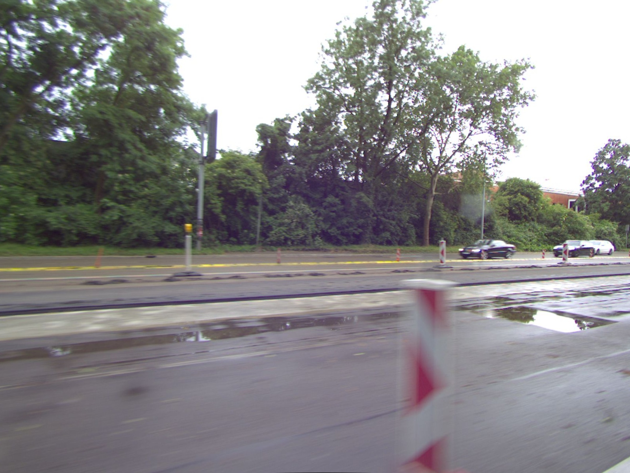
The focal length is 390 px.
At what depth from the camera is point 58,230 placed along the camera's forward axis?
72.5ft

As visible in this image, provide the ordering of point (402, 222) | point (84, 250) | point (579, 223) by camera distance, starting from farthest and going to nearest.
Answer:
point (579, 223)
point (402, 222)
point (84, 250)

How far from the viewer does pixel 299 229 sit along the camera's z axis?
86.8ft

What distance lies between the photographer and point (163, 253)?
2080 centimetres

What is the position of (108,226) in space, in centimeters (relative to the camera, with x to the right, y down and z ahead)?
(-1124, -54, 2149)

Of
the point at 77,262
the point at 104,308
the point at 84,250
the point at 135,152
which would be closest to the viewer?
the point at 104,308

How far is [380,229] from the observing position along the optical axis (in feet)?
99.1

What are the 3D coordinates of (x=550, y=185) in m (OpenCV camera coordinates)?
(38.51, -7.98, 62.33)

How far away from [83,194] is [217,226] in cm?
805

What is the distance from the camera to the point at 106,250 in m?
19.9

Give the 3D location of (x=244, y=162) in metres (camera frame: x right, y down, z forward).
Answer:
(-4.51, -4.53, 25.10)

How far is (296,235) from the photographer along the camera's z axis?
26.5 metres

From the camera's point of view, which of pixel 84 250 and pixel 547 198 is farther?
pixel 547 198

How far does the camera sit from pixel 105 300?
767 centimetres

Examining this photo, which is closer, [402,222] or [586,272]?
[586,272]

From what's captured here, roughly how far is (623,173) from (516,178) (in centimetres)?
1838

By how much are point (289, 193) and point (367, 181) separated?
20.1 ft

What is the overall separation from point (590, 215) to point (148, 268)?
55523 millimetres

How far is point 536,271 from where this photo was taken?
15.8m

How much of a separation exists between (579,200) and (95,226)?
61.6 meters

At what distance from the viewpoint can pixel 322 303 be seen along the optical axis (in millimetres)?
8686

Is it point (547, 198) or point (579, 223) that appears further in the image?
point (547, 198)

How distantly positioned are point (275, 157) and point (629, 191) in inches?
1983
